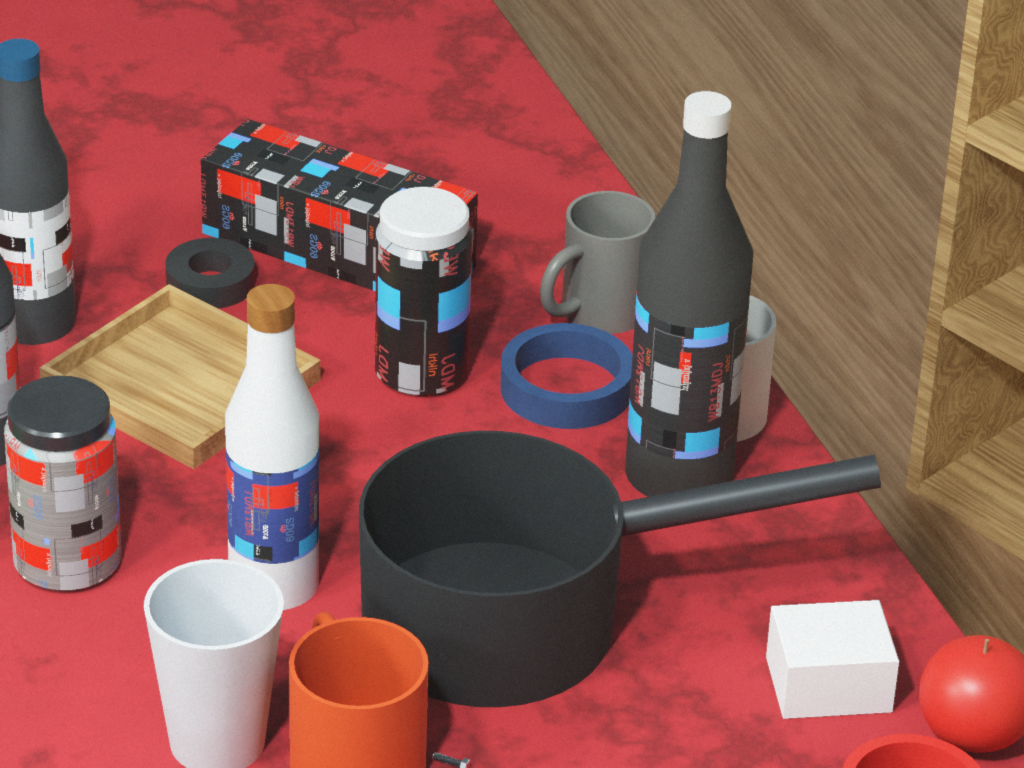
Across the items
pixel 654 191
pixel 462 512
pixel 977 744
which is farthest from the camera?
pixel 654 191

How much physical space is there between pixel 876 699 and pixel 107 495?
0.515 m

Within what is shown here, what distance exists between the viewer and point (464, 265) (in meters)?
2.381

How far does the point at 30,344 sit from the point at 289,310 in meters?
0.407

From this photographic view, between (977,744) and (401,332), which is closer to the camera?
(977,744)

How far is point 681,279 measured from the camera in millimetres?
2237

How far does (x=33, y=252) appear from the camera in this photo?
2.424m

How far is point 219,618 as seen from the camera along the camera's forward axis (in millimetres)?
2123

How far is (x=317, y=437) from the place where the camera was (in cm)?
218.7

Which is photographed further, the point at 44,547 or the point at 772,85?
the point at 772,85

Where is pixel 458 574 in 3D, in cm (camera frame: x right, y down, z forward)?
(-3.6, 12.7, 227.2)

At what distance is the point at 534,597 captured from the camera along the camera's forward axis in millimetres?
2121

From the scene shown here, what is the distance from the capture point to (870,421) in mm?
3557

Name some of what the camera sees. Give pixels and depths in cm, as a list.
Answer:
- pot (526,541): 229.4 cm
- bottle (690,319): 225.3 cm

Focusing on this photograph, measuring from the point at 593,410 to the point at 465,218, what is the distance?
0.166 m

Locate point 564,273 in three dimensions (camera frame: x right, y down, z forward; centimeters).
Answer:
(3.9, -8.1, 250.6)

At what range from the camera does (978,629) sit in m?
3.293

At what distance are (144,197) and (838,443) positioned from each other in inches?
43.60
